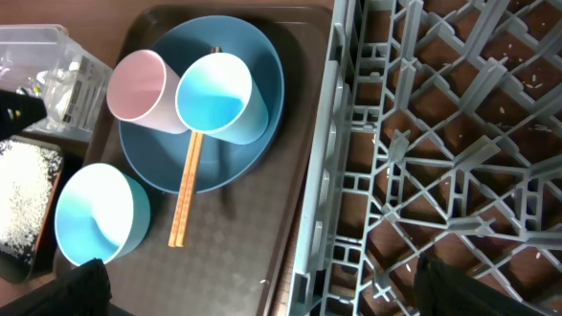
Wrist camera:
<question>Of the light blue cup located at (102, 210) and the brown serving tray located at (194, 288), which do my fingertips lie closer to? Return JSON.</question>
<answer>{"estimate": "brown serving tray"}</answer>
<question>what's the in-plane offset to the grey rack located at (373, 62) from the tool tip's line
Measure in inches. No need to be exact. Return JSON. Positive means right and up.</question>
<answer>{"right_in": 5, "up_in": 2}</answer>
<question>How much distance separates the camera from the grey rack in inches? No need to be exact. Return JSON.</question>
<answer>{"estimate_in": 12}</answer>
